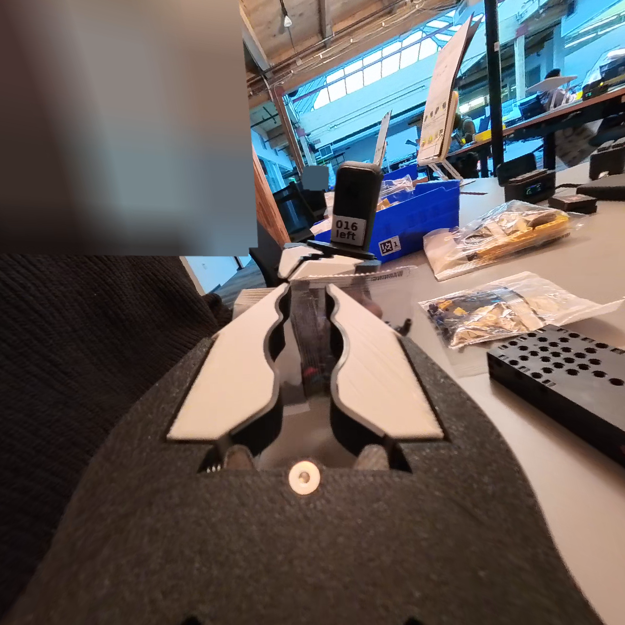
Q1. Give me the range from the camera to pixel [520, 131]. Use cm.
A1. 245.2 centimetres

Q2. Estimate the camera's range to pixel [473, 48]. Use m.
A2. 4.685 metres

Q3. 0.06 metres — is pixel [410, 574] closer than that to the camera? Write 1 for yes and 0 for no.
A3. 1

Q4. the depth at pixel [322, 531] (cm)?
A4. 4.5 centimetres

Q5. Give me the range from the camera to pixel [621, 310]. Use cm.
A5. 22.1 centimetres

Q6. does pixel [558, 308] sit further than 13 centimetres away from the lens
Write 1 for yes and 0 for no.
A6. 1

